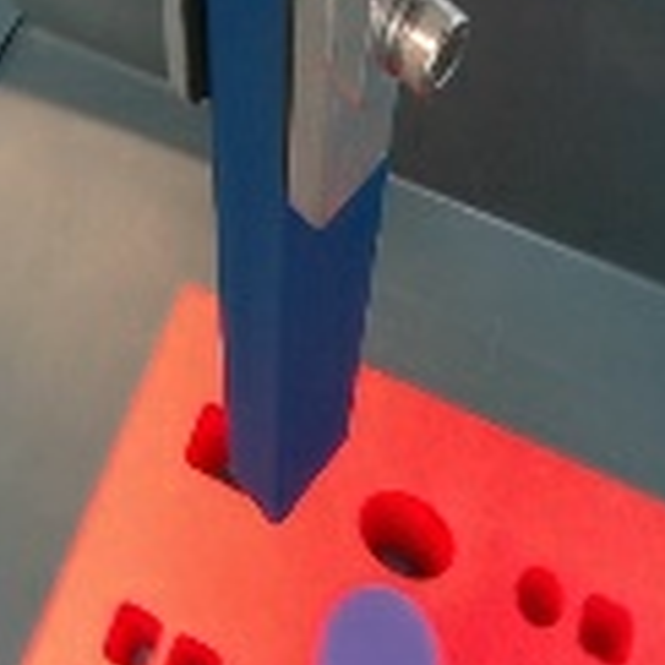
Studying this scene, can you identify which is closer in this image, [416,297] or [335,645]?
[335,645]

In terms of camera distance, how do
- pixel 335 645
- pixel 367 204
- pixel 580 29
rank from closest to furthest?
pixel 367 204, pixel 335 645, pixel 580 29

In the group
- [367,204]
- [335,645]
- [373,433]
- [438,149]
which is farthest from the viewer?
[438,149]

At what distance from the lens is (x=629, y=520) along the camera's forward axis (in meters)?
0.357

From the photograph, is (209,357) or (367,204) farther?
(209,357)

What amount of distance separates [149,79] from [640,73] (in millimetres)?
268

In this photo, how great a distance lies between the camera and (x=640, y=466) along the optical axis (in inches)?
16.59

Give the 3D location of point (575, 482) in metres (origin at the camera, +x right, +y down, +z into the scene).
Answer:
(0.098, 0.045, 0.362)

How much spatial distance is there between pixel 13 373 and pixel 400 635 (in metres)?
0.262

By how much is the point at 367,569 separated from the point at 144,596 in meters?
0.088

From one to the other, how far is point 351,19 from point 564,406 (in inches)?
13.22

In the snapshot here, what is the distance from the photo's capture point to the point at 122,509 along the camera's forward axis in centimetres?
34.4

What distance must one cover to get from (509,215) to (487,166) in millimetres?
26

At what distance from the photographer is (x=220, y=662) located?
32.8 centimetres

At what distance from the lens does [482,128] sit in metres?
0.449

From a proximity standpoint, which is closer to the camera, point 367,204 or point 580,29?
point 367,204

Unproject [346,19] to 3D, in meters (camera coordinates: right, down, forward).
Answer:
(0.002, -0.033, 0.119)

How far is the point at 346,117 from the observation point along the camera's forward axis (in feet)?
0.440

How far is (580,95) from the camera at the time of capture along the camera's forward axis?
42.3 centimetres

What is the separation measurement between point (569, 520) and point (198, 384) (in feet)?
0.517

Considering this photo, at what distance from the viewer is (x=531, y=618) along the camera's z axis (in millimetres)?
363

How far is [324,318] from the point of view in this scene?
190mm

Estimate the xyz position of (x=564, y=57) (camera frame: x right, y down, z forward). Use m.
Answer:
(0.110, -0.099, 0.416)
